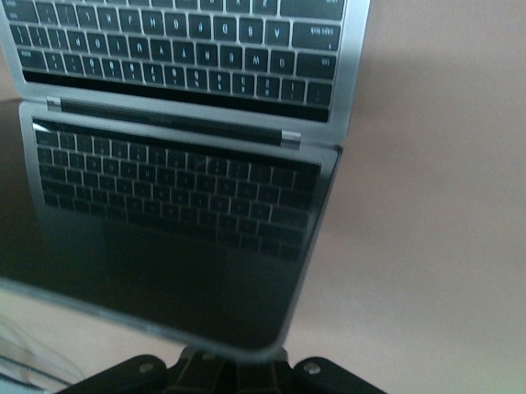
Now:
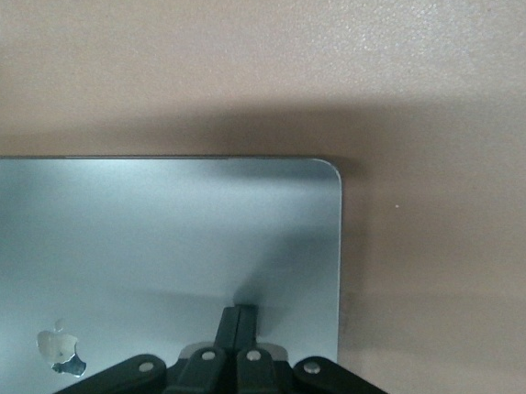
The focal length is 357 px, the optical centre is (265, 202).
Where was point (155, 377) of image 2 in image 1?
on the gripper
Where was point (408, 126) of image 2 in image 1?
out of view
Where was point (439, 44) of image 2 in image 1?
out of view
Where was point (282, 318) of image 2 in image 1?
out of view
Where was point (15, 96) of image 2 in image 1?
out of view
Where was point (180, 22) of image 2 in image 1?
out of view
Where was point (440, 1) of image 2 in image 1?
out of view
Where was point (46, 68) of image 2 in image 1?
out of view
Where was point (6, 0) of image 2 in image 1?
out of view
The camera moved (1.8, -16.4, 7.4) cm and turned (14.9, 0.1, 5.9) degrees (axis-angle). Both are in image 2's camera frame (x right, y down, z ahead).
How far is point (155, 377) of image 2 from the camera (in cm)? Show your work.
Same point in image 1: it moves with the camera, so can't triangulate
Estimated depth ≈ 10.6 cm
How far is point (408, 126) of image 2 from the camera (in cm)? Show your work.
Same point in image 1: out of view, so can't triangulate
Estimated depth ≈ 13.2 cm
